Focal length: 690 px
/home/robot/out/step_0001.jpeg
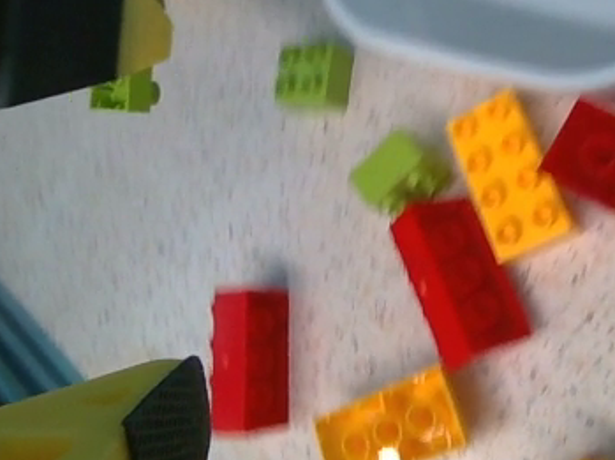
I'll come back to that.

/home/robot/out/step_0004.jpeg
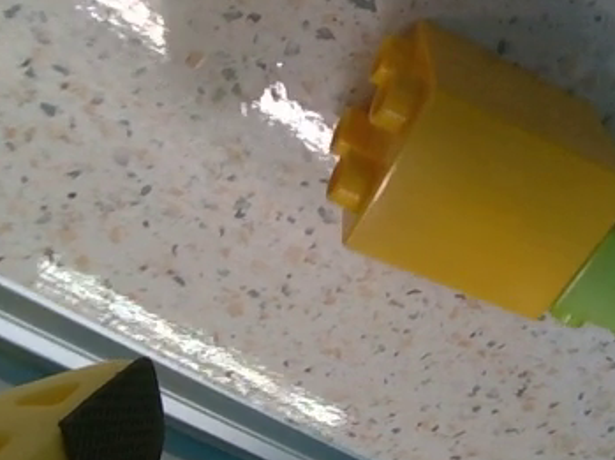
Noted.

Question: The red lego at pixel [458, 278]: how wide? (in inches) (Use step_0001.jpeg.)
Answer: 1.4

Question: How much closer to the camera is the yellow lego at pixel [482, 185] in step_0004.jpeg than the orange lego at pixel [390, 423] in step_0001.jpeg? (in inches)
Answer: 6.5

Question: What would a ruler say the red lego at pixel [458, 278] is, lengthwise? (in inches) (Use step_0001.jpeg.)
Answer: 2.5

